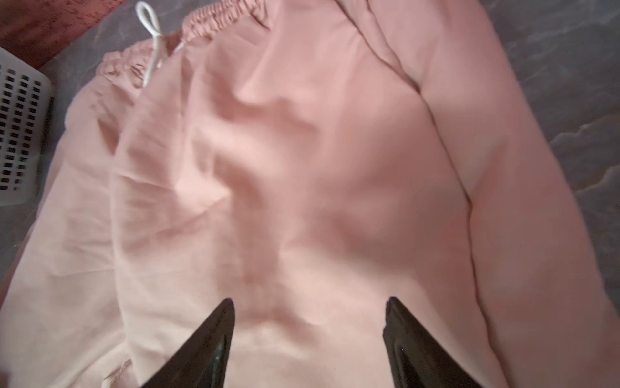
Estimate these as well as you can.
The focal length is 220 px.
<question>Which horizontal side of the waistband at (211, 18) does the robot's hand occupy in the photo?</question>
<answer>Right</answer>
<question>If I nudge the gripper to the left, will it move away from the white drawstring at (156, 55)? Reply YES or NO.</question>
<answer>NO</answer>
